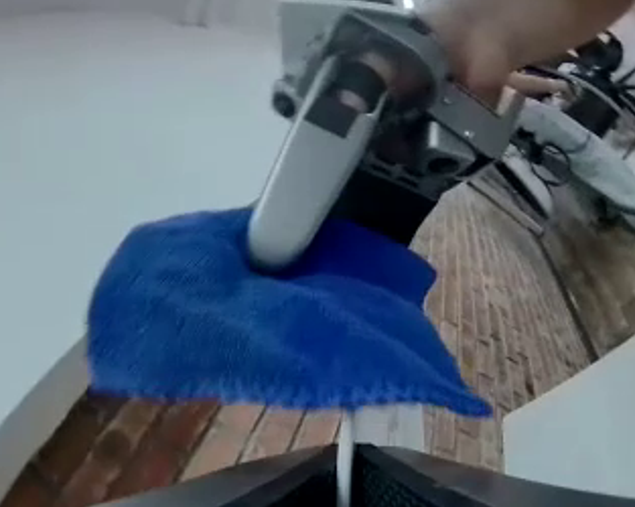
[INFO] range to the surface at <463, 163> (cm): 15.1
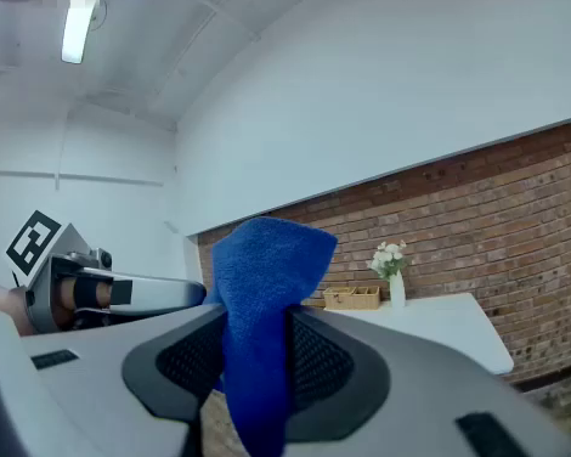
[INFO] range to the surface at <148, 206> (cm): 184.1
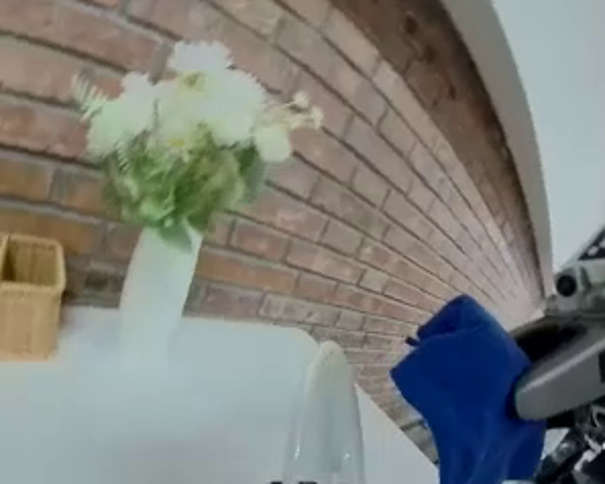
[INFO] range to the surface at <540, 194> (cm): 92.2
